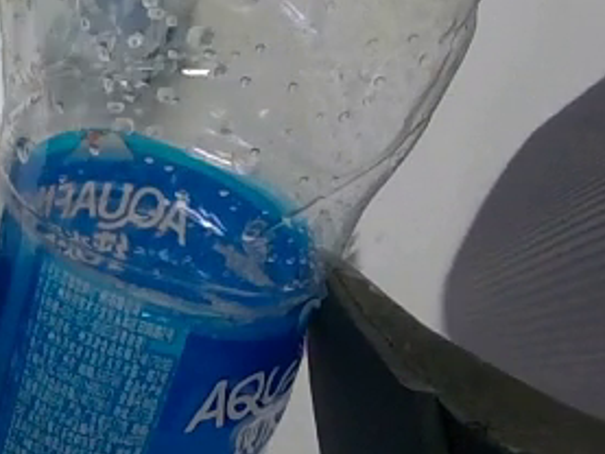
- Estimate the camera's range to the spot at (505, 287). Report lengths in centimetres.
= 42.1
- Estimate the camera's range to the spot at (151, 393). Report lengths in centimetres.
= 12.1
- Estimate the camera's range to the spot at (494, 166). Report lengths in centimetres.
= 53.8
